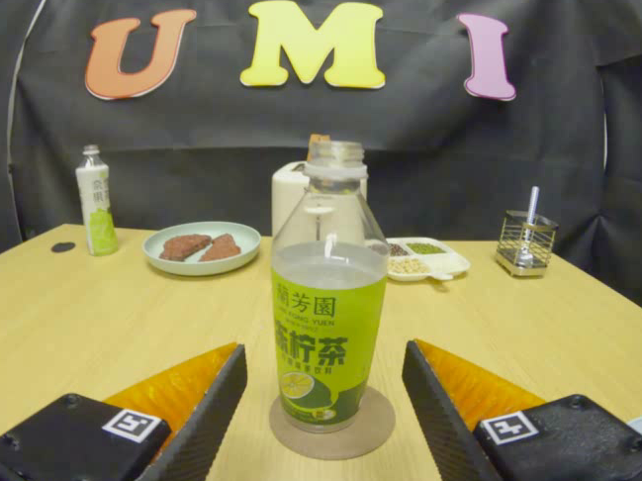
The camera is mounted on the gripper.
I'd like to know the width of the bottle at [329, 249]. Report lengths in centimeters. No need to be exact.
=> 5 centimeters
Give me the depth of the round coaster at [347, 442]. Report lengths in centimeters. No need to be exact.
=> 17 centimeters
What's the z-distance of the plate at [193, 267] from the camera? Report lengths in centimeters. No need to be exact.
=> 41 centimeters
